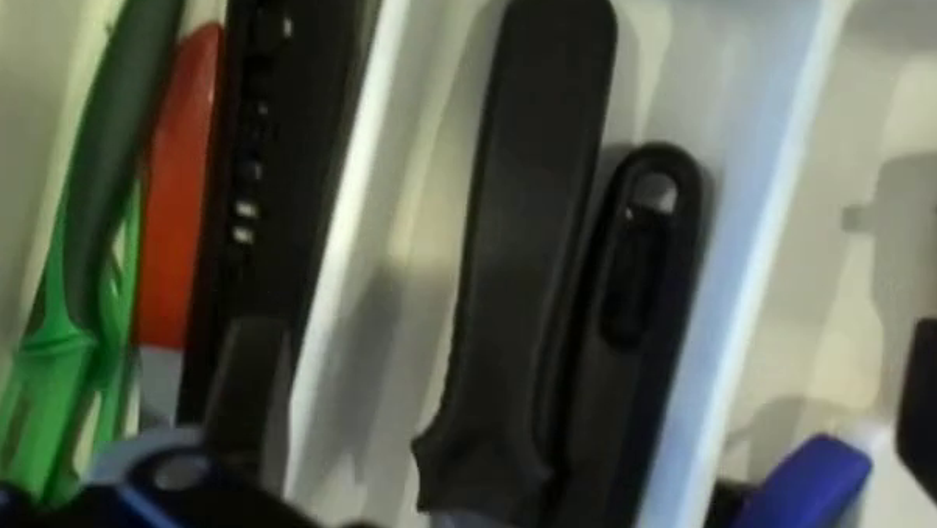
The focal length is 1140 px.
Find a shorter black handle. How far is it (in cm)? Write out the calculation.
Pixel: (640, 273)
Endpoints: (572, 356), (673, 377)
Size in pixels = √((673 − 572)² + (377 − 356)²) = 103 px
Actual size ≈ 2.5 cm
Depth = focal length × actual size ÷ size in pixels = 1140 × 2.5 ÷ 103 = 27.7 cm
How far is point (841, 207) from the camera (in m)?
0.287
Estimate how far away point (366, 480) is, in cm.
30.3
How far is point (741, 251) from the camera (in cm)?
25.6
